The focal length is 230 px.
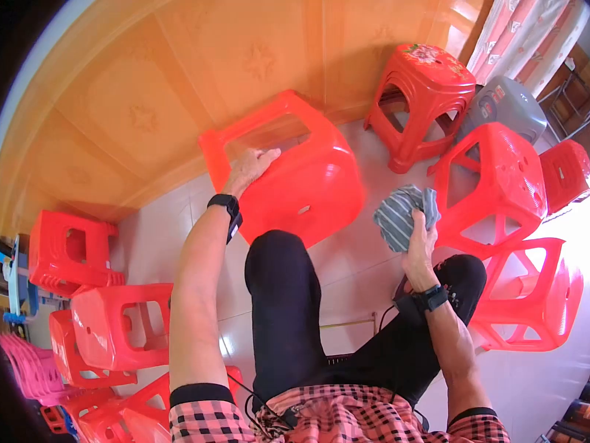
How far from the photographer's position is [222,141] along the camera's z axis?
0.639m

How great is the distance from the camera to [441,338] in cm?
28.9

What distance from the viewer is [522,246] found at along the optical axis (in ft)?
1.490

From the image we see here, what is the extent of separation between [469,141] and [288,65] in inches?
26.60

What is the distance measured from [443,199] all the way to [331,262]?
0.484 meters

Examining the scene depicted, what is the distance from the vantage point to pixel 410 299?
33.6cm

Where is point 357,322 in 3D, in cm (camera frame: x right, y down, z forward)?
(21.8, 36.2, 73.8)

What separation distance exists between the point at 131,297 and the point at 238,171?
48.2 centimetres

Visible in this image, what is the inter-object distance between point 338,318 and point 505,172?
73.3 cm

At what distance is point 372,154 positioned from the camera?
1.011m

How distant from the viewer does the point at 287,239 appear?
1.373 feet

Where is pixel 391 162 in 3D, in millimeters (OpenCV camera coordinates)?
(407, -258, 888)

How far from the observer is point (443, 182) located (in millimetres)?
714

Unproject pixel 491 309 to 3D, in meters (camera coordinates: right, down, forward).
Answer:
(0.648, 0.294, 0.506)

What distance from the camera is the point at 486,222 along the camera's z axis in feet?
2.520

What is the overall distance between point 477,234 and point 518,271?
29.0 cm

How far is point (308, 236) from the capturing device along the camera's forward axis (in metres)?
0.559

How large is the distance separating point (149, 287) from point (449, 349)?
2.379ft
